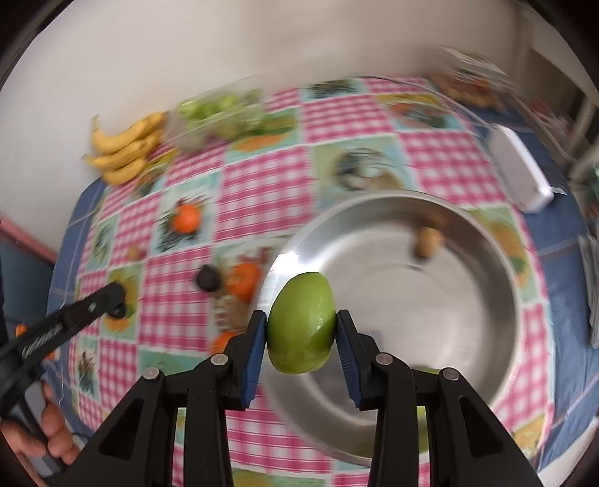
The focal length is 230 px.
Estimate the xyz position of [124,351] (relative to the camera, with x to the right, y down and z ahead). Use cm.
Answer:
(-24.8, 13.4, 23.6)

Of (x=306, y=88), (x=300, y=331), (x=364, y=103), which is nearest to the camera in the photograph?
(x=300, y=331)

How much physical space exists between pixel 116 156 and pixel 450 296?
611 mm

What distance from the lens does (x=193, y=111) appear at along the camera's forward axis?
328 mm

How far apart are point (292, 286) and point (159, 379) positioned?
3.01 inches

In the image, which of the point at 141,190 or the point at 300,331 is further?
the point at 141,190

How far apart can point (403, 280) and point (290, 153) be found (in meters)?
0.208

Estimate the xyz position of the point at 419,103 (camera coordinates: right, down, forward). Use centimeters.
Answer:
(19.5, -24.8, 27.1)

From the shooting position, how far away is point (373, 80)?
1.034 feet

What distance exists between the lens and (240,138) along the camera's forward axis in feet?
1.057

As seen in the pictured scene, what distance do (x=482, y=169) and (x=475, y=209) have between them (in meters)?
0.074

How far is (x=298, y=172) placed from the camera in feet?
0.869

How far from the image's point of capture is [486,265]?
15.8 centimetres

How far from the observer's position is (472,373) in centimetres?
14.0

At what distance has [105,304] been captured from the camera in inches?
4.91

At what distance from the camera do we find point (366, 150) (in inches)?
10.02

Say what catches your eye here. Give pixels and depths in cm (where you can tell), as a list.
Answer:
- green fruit [301,323]: 10.3 cm
- white box [520,172]
- small brown fruit [426,240]: 17.9 cm
- steel bowl [484,235]: 15.5 cm

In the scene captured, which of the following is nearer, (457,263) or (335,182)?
(457,263)
